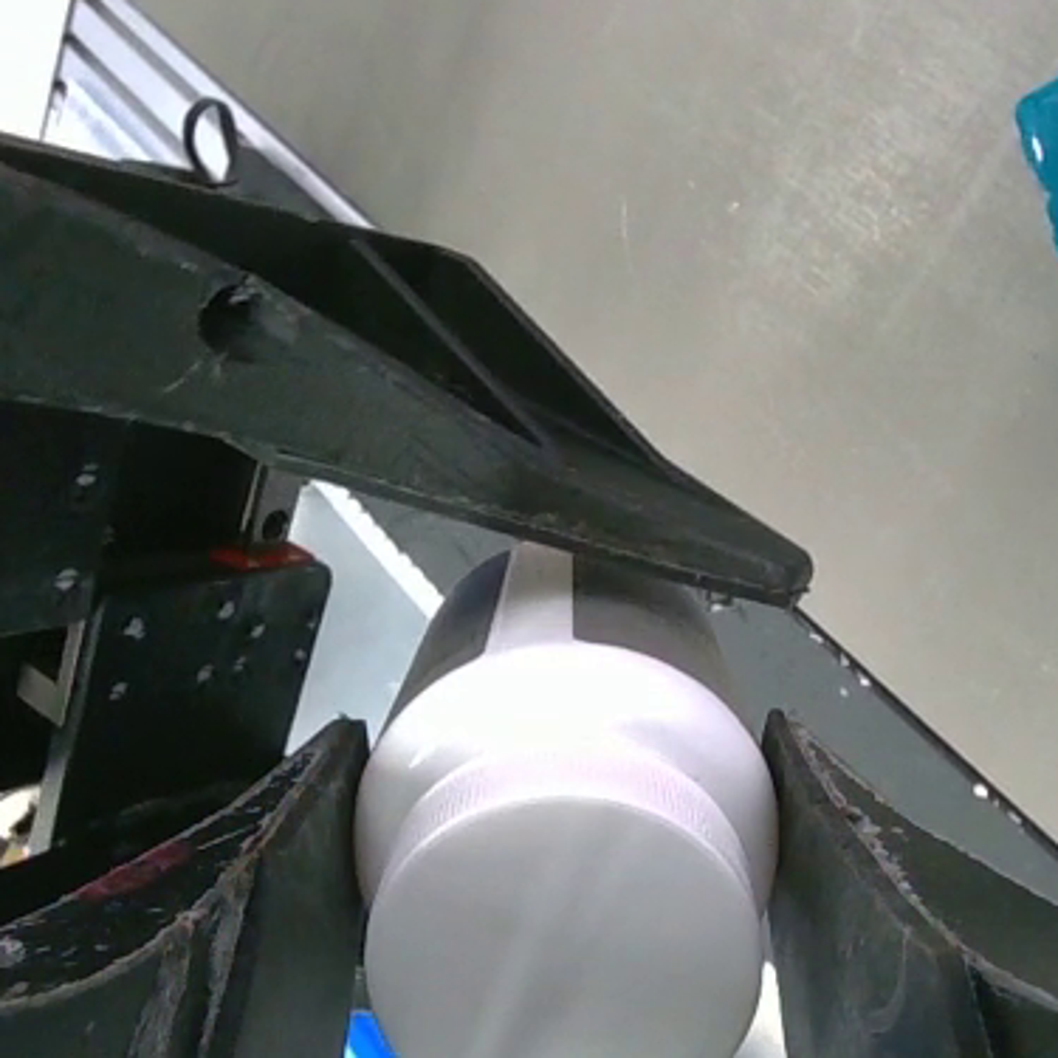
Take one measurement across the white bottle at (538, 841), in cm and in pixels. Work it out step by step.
Actual size: about 4.6 cm
Edge pixels: (356, 820), (771, 869)
Size in the image = sqrt((771 - 356)^2 + (869 - 820)^2) = 418 px
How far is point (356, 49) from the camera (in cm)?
52.1
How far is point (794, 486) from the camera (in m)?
0.40
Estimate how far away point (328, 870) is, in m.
0.11
